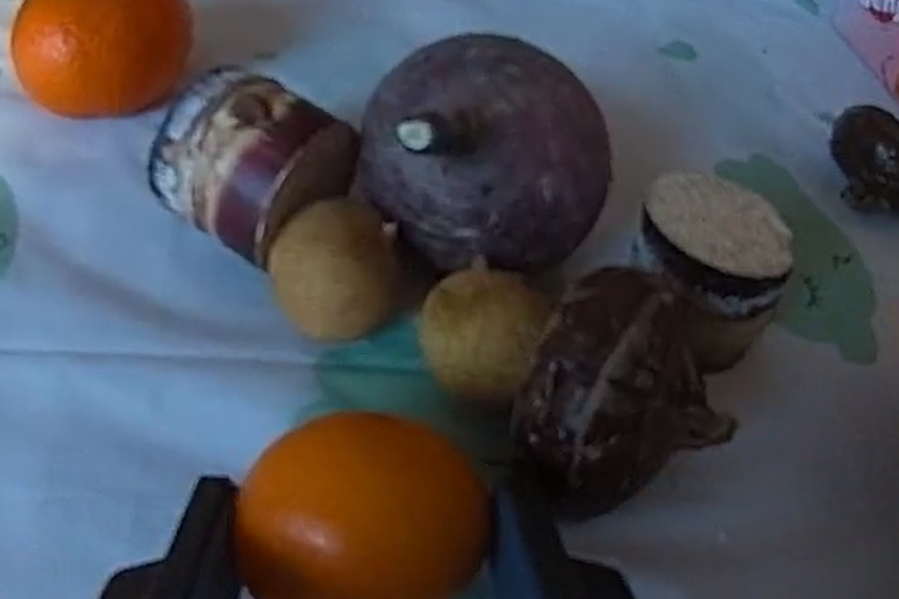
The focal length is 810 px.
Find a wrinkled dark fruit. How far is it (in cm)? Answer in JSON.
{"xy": [890, 172], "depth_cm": 18.7}
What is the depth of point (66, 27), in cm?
17.6
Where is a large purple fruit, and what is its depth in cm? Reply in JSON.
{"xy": [487, 160], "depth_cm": 14.1}
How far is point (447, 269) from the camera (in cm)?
15.8
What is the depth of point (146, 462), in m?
0.14
